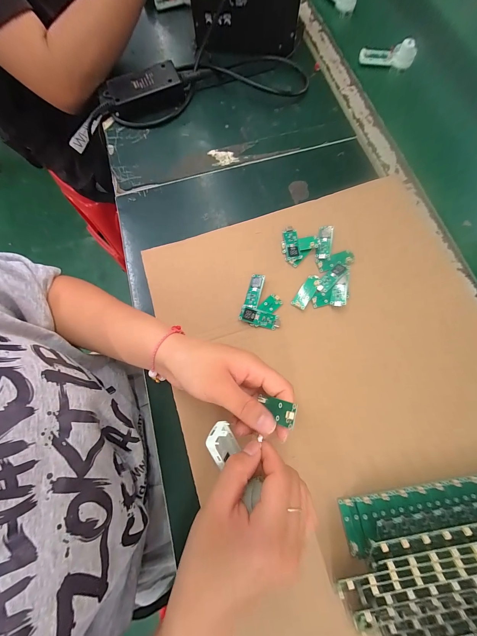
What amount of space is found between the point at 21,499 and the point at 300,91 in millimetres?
614

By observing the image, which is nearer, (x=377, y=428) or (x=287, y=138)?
(x=377, y=428)

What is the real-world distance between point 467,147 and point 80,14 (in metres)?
0.80

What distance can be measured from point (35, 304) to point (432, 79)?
739 millimetres

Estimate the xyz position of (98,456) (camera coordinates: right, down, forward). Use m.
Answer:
(-0.118, 0.117, 0.202)

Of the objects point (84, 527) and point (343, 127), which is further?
point (343, 127)

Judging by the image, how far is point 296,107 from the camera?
0.41 m

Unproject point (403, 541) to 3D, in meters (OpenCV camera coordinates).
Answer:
(0.145, 0.197, 0.212)

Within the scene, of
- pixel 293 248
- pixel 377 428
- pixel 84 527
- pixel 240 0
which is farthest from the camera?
pixel 240 0

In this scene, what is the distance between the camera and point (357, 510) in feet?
0.80

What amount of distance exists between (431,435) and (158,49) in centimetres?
74.6

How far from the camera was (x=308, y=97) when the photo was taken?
417 millimetres

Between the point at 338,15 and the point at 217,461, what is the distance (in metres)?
0.82

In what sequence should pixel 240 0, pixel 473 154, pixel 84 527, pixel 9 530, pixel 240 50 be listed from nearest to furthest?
pixel 9 530
pixel 84 527
pixel 240 0
pixel 240 50
pixel 473 154

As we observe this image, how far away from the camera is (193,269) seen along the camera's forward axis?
33.5 cm

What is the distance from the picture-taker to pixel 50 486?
0.544 feet

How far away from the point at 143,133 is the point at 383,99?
468 mm

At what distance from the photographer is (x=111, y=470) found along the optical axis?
0.694ft

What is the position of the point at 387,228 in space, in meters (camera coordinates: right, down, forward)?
(0.213, -0.128, 0.343)

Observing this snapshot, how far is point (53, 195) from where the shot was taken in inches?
50.11

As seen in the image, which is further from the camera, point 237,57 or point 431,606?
point 237,57

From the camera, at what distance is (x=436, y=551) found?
0.21 metres

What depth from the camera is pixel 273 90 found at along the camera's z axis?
0.40m
